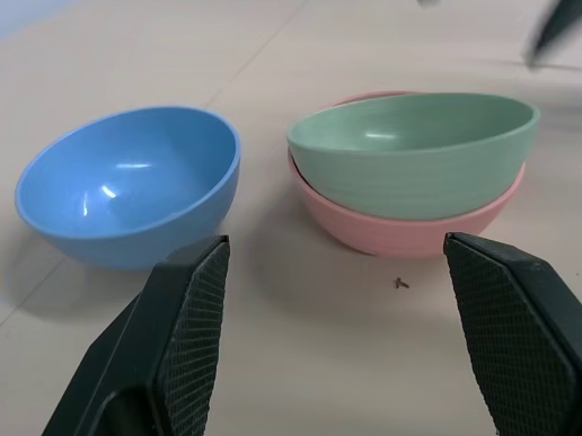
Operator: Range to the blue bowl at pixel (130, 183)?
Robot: 33.5 cm or so.
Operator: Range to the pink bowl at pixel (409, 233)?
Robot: 22.7 cm or so.
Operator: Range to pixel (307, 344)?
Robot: 23.1 cm or so.
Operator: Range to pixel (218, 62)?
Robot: 52.0 cm or so.
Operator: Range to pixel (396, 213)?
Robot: 22.1 cm or so.
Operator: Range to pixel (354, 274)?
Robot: 26.0 cm or so.
